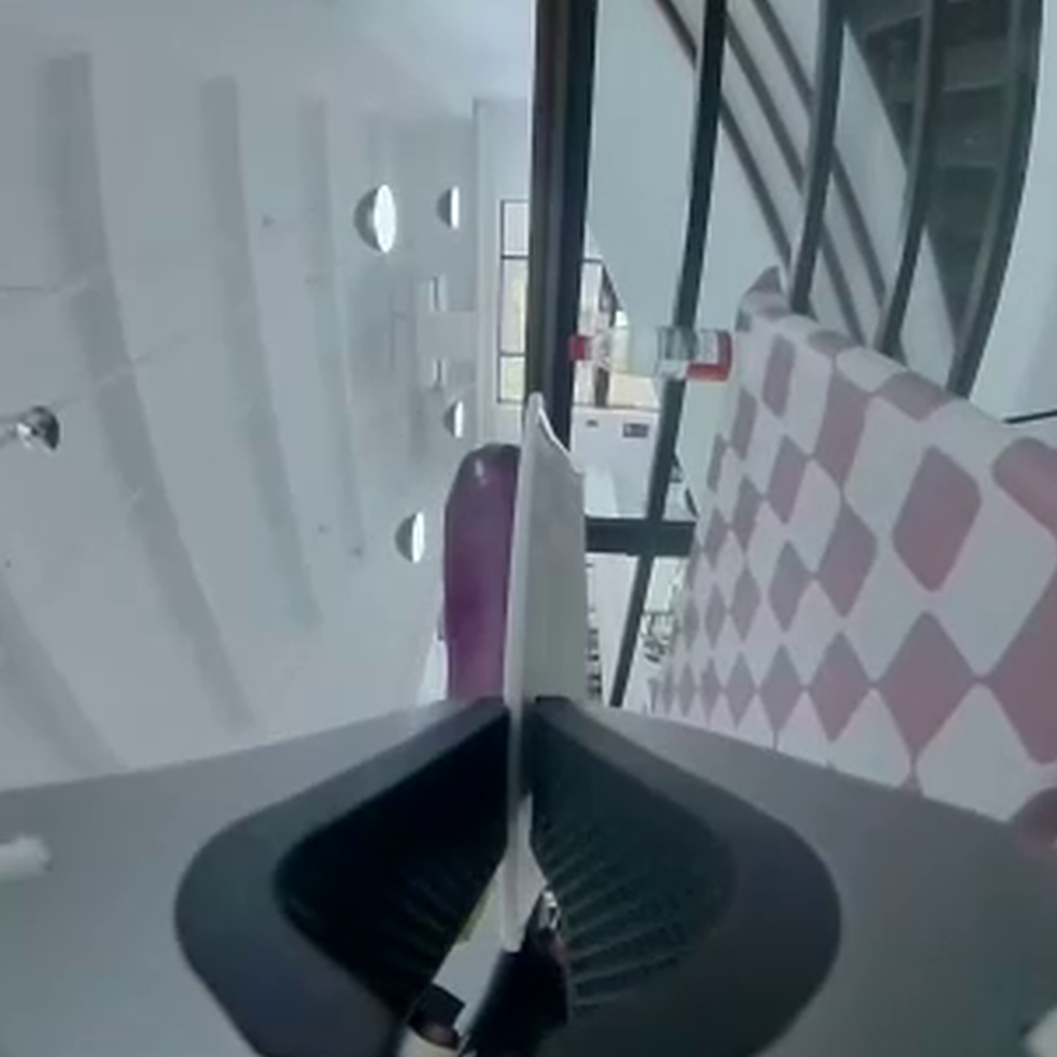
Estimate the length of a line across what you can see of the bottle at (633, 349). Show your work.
Physical size ≈ 19.6 cm
Edge pixels: (571, 345), (728, 356)
Apparent size = √((728 - 571)² + (356 - 345)²) = 157 px
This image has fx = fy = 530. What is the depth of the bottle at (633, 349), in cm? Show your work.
Depth = focal length · physical size / apparent size = 530 · 19.6 / 157 = 66.2 cm
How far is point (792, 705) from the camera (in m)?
0.490
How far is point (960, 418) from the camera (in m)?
0.301
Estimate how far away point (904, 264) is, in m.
0.760
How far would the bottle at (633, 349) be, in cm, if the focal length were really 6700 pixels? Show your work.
Depth = focal length · physical size / apparent size = 6700 · 19.6 / 157 = 836.4 cm
